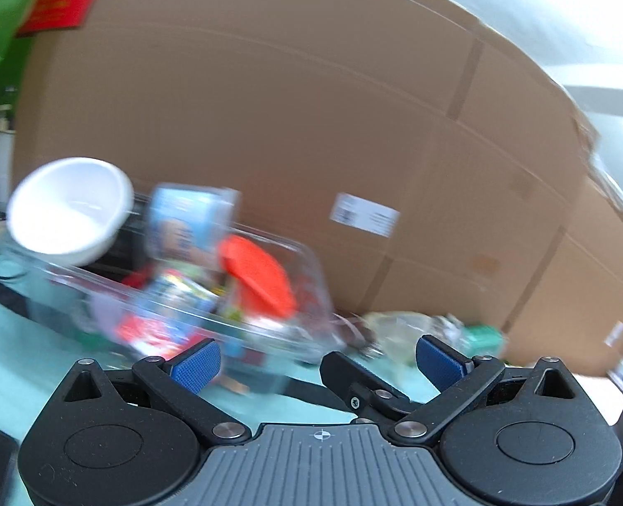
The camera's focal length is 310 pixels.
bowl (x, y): x=69, y=211
